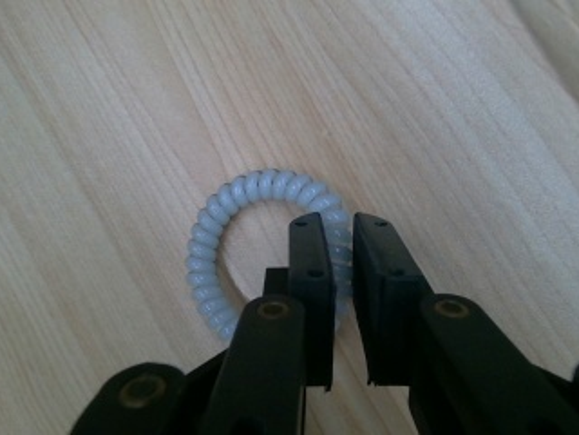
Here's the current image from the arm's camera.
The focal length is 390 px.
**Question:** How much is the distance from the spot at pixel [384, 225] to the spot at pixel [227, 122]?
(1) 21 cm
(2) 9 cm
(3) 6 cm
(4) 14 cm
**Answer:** 3

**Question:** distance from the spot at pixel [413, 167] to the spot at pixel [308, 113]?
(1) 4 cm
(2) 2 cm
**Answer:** 1

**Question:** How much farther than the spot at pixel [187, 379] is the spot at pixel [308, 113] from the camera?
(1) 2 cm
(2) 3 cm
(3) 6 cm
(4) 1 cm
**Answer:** 3

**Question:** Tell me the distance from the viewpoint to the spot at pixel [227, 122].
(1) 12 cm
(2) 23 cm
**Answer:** 1

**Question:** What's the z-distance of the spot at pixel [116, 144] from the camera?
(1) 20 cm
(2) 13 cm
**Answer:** 2

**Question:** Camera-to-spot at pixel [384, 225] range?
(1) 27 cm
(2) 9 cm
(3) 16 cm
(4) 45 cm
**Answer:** 2

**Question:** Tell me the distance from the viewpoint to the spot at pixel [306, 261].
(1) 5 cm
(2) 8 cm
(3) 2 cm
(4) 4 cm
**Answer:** 2

